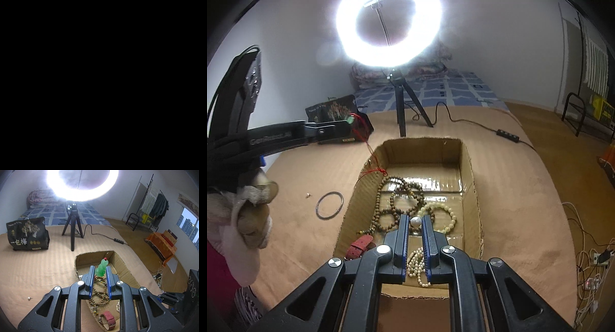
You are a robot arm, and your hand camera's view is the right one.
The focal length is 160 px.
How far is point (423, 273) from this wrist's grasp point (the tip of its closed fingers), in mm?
109

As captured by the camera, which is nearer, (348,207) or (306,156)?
(348,207)

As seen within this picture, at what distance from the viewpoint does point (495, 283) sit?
0.161 ft

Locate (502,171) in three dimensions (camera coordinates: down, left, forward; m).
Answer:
(-0.012, -0.193, 0.296)

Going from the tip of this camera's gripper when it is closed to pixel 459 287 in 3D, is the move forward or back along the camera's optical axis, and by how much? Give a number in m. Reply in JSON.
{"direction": "back", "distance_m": 0.079}

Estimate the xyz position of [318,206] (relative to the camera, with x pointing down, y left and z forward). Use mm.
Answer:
(65, 207, 299)

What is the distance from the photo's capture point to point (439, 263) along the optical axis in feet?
0.235

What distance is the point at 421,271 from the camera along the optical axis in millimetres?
185

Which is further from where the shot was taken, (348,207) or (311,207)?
(311,207)

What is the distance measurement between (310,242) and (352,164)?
0.717ft

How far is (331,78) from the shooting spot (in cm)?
80.0

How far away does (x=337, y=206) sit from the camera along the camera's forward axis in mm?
293

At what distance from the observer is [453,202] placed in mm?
258

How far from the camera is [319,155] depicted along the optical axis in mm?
446

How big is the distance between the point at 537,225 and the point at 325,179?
478 millimetres

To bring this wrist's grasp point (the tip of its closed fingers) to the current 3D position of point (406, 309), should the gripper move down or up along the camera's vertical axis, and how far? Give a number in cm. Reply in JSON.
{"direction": "down", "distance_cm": 14.2}

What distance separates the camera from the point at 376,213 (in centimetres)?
25.8

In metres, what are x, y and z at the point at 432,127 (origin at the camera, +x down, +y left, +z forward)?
(-0.152, -0.062, 0.457)

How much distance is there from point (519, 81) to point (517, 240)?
178.1 centimetres

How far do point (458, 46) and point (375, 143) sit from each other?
141.4 cm

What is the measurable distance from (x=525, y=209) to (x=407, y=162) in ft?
0.849

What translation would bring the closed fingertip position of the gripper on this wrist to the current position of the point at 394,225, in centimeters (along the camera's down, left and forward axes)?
(4.0, 2.9, 11.1)

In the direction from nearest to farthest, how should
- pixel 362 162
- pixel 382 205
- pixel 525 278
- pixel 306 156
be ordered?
pixel 525 278
pixel 382 205
pixel 362 162
pixel 306 156

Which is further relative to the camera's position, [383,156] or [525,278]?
[383,156]

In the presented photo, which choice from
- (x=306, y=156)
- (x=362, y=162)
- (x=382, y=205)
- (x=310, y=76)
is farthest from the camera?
(x=310, y=76)

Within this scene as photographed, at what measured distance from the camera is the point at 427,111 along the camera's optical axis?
544 millimetres

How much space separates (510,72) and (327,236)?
74.33 inches
